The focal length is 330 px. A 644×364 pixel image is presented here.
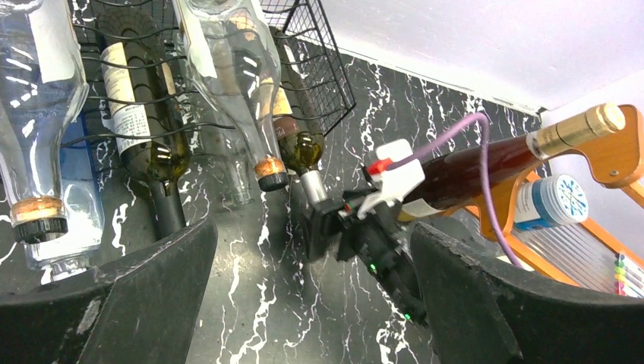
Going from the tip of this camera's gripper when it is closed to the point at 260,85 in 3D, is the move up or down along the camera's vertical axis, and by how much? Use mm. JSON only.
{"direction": "up", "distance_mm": 117}

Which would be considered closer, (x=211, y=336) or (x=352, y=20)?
(x=211, y=336)

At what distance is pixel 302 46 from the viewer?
584 millimetres

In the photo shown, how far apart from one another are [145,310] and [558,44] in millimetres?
841

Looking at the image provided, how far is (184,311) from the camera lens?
0.114m

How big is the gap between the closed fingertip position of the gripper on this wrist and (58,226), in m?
0.190

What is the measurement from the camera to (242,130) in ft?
1.050

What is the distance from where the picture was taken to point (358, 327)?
0.475 meters

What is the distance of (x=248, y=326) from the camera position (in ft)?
1.356

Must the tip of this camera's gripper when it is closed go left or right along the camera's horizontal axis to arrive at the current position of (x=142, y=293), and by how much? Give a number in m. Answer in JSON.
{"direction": "left", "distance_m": 0.044}

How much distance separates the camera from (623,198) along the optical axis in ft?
2.322

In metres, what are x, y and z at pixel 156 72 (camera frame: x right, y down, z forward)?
(-0.186, -0.131, 0.379)

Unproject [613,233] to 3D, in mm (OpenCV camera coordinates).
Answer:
(654, 107, 713)

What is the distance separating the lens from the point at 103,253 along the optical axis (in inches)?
14.58

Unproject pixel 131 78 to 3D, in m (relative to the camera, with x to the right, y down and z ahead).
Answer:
(-0.204, -0.118, 0.360)

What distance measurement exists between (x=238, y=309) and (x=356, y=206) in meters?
0.210

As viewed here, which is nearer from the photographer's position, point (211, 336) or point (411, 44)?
point (211, 336)

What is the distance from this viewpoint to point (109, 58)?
36.1 cm

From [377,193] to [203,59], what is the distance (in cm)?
21.3

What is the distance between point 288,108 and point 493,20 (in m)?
0.439

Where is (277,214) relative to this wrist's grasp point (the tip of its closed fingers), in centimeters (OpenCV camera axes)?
(-5.3, 2.5, 32.3)

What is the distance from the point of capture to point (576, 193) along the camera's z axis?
40.9 cm

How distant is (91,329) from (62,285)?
0.015 m

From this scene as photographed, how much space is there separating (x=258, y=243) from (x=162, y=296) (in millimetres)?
355

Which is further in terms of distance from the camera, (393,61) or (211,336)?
(393,61)

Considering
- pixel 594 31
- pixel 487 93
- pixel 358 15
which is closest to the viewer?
pixel 358 15

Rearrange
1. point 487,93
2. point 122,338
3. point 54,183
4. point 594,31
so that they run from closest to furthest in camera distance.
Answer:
point 122,338 → point 54,183 → point 594,31 → point 487,93
